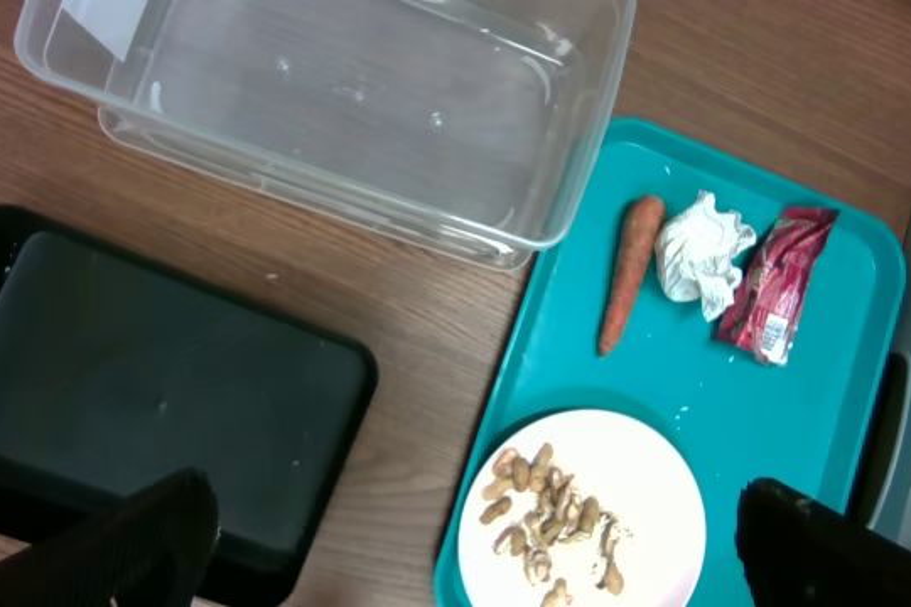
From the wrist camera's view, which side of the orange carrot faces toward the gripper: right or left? left
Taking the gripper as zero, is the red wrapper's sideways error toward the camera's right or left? right
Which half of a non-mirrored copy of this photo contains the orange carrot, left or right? right
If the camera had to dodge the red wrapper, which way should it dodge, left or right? left
